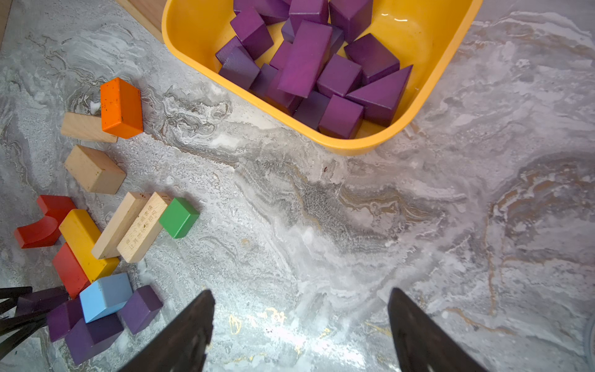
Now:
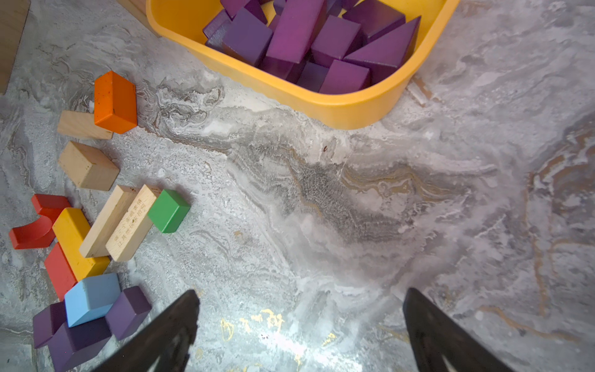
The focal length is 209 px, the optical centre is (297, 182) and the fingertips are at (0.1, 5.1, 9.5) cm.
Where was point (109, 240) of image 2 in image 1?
[121, 243]
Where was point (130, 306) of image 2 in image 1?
[144, 303]
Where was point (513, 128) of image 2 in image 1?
[481, 164]
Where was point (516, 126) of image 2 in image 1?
[483, 163]
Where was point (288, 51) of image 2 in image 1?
[296, 86]
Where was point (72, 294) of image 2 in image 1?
[87, 293]
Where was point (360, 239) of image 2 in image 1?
[353, 250]
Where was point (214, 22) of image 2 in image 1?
[226, 47]
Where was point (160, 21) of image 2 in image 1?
[174, 44]
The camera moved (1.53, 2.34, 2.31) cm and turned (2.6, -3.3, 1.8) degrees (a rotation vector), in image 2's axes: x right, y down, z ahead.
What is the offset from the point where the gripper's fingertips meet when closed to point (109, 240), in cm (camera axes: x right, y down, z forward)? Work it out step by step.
Same point in image 1: (121, 243)
Lens distortion: small
Corrected for the turn = (121, 243) rotated by (-2.6, 3.3, -1.8) degrees = (140, 256)
Shift in x = 140 - 109 = 31 px
Pixels from centre = 140 - 297 = -157 px
Depth = (focal length · move right - pixels from centre · move ahead) / shift = (209 · 1.53 - (-157) · 2.31) / 31 = (319.77 - (-362.67)) / 31 = 682.44 / 31 = 22.0 cm
Right of the camera ≈ -19.8 cm
Down from the camera ≈ 5.7 cm
From the fingertips = (right, down, depth) - fingertips = (-19.8, 5.7, 22.0) - (0.1, 5.1, 9.5) = (-19.9, 0.6, 12.5) cm
If I closed now, would that point be between the fingertips? no
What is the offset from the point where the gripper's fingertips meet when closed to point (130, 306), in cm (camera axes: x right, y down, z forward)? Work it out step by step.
Same point in image 1: (144, 303)
Lens distortion: small
Corrected for the turn = (144, 303) rotated by (-2.6, 3.3, -1.8) degrees = (162, 315)
Shift in x = 162 - 130 = 32 px
Pixels from centre = 162 - 297 = -135 px
Depth = (focal length · move right - pixels from centre · move ahead) / shift = (209 · 1.53 - (-135) · 2.31) / 32 = (319.77 - (-311.85)) / 32 = 631.62 / 32 = 19.7 cm
Right of the camera ≈ -15.8 cm
Down from the camera ≈ 10.8 cm
From the fingertips = (right, down, depth) - fingertips = (-15.8, 10.8, 19.7) - (0.1, 5.1, 9.5) = (-15.9, 5.7, 10.2) cm
If I closed now, would that point be between the fingertips? no
